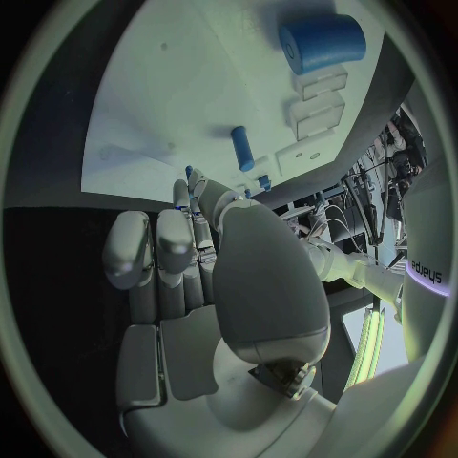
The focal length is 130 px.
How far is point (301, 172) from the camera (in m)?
0.293
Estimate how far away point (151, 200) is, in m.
0.250
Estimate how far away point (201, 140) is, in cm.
14.0
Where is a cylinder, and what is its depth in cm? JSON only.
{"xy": [243, 155], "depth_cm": 11.7}
